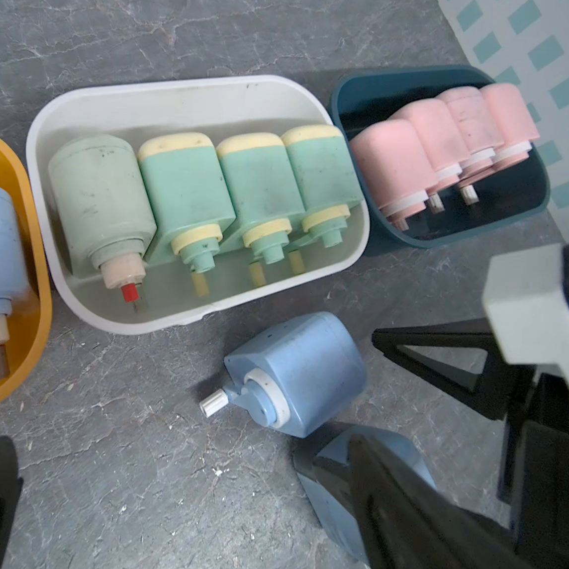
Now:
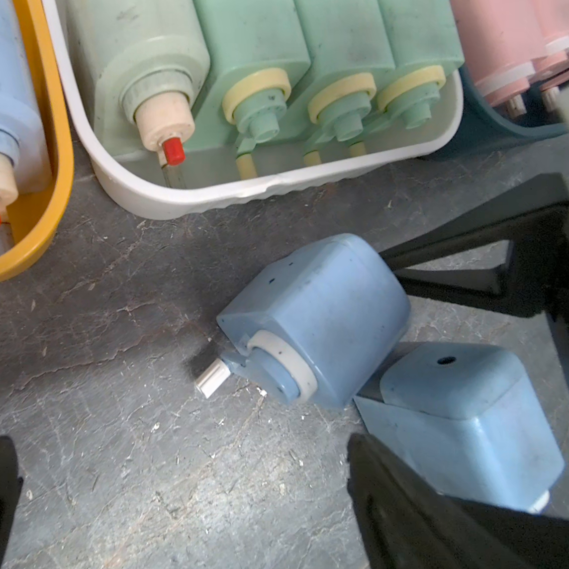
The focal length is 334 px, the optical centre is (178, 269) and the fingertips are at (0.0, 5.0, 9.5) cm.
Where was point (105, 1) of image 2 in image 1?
[75, 200]
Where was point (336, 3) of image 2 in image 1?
[254, 170]
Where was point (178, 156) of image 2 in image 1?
[134, 296]
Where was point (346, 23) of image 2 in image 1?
[262, 184]
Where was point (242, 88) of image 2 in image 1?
[184, 239]
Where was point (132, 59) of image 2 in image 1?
[94, 239]
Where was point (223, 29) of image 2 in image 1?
[166, 201]
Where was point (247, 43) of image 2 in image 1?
[184, 211]
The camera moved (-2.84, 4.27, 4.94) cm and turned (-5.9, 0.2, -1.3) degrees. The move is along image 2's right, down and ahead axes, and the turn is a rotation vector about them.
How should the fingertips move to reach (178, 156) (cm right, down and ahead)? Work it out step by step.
Same point in image 1: (134, 296)
Lens distortion: small, but non-square pixels can throw off triangulation
Estimated depth ≈ 15.2 cm
Right of the camera ≈ 0.0 cm
Down from the camera ≈ -4.8 cm
From the fingertips = (right, down, depth) − fingertips = (0.0, -4.8, 15.2) − (0.0, 5.0, 9.5) = (0.0, -9.8, 5.7) cm
Would the fingertips close on that exact spot? no
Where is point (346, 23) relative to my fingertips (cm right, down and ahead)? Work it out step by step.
Same point in image 1: (262, 184)
Lens distortion: small
With the camera's turn undone = (262, 184) rotated by (5.9, -0.2, 1.3) degrees = (266, 148)
Disparity in y = 148 − 23 = 125 px
Pixels from centre = 148 − 269 = -121 px
Depth = (focal length × move down − pixels from centre × move ahead) ÷ disparity = (334 × 4.27 − (-121) × 4.94) ÷ 125 = (1426.18 − (-597.74)) ÷ 125 = 2023.92 ÷ 125 = 16.2 cm
Right of the camera ≈ 8.2 cm
Down from the camera ≈ -11.2 cm
From the fingertips = (right, down, depth) − fingertips = (8.2, -11.2, 16.2) − (0.0, 5.0, 9.5) = (8.2, -16.2, 6.7) cm
Would the fingertips close on that exact spot? no
